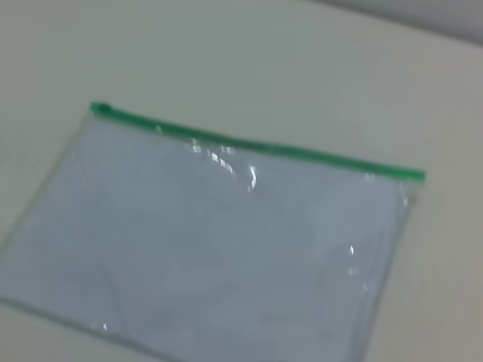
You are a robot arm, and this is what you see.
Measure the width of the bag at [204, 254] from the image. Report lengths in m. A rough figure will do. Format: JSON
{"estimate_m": 0.31}
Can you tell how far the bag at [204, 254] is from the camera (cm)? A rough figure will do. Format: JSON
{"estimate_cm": 64}
